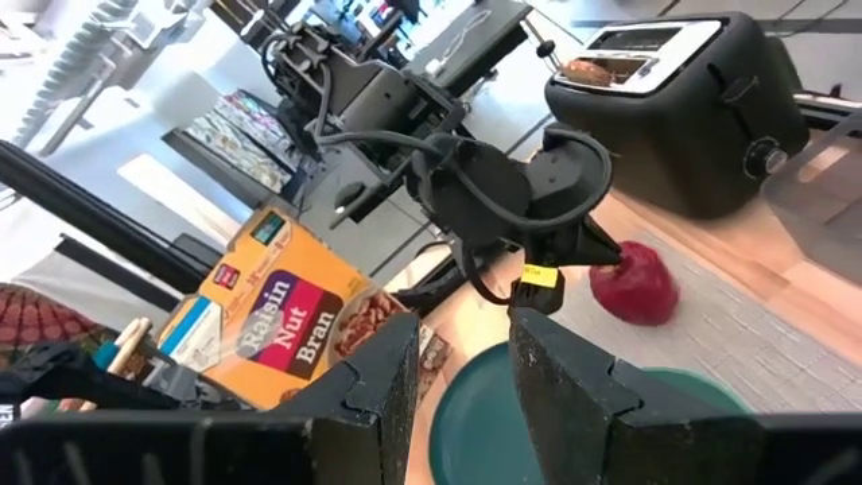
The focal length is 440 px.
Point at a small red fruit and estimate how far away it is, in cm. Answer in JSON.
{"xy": [636, 290], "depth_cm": 41.3}
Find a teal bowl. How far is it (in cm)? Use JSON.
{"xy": [480, 446], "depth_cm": 49.6}
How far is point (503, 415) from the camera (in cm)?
50.1
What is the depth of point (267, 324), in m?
0.52
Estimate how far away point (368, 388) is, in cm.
6.5
